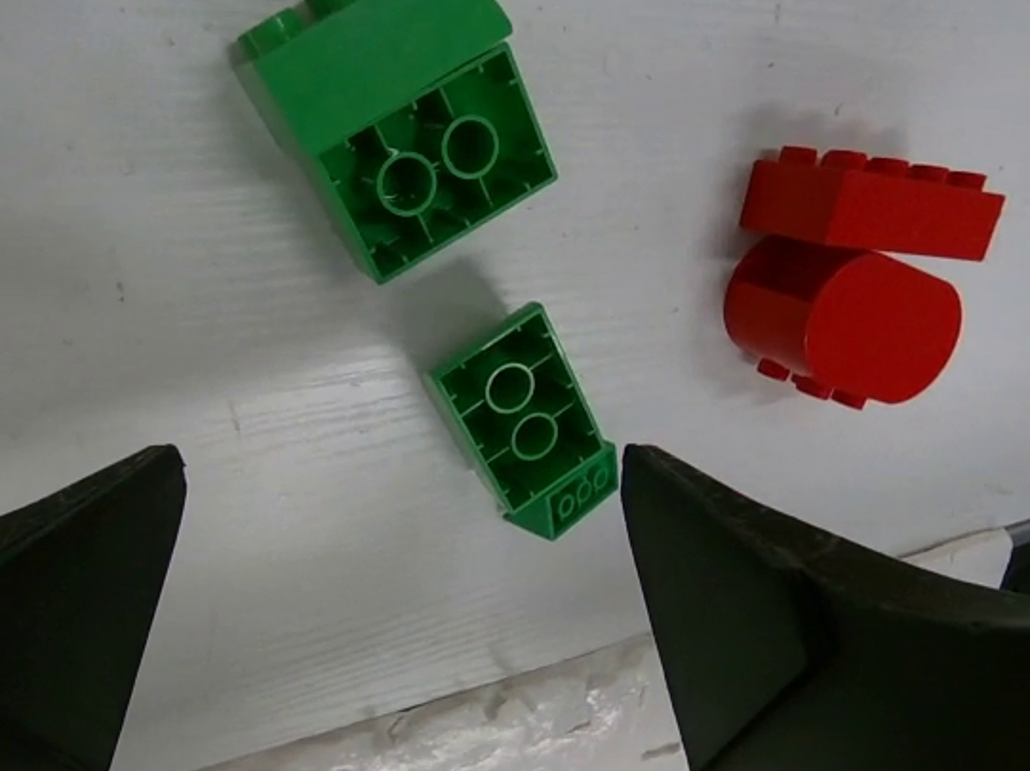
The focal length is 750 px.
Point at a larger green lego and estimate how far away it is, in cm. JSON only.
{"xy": [389, 84], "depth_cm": 13.9}
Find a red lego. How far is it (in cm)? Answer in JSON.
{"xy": [846, 198], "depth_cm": 18.7}
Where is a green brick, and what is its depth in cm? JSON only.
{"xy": [507, 393], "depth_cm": 18.7}
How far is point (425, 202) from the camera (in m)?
0.158
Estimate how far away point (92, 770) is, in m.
0.111
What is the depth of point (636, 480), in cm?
14.0
